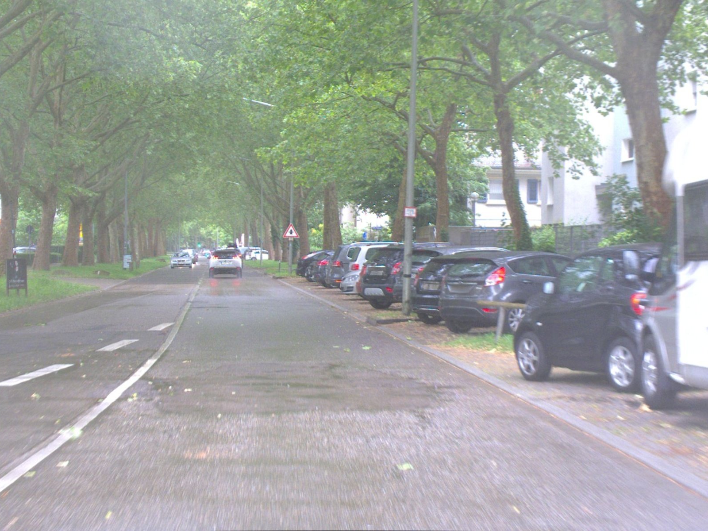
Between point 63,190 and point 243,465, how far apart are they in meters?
67.2

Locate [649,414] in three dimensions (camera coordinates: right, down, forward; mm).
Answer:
(2785, 1396, 14317)

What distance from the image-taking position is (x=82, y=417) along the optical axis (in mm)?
14084

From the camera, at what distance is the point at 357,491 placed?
384 inches

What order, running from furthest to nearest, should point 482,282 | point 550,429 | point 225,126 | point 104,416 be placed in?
point 225,126 > point 482,282 > point 104,416 > point 550,429

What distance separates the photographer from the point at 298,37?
43.3 m

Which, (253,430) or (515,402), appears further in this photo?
(515,402)

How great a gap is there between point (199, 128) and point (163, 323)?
40.3 meters

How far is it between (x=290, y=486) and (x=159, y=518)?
137 centimetres

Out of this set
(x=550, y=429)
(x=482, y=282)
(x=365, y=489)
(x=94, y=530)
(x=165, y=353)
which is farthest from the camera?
(x=482, y=282)

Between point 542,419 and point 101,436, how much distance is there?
13.6 ft

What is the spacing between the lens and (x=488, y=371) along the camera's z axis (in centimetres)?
1947

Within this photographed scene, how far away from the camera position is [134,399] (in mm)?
15853

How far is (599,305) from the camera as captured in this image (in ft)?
53.8

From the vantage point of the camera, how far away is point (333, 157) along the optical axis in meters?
72.4

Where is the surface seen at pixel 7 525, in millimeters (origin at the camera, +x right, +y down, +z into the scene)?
(-1984, 1478, 8659)

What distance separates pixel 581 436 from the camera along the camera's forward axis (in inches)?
490

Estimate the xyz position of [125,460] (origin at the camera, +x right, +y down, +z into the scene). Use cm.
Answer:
(-168, 142, 1112)

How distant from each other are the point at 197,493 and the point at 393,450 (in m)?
2.59

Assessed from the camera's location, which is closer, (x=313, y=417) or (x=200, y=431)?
(x=200, y=431)

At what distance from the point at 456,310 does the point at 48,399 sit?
12.2 metres

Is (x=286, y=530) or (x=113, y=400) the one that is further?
(x=113, y=400)

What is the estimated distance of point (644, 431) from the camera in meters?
12.9
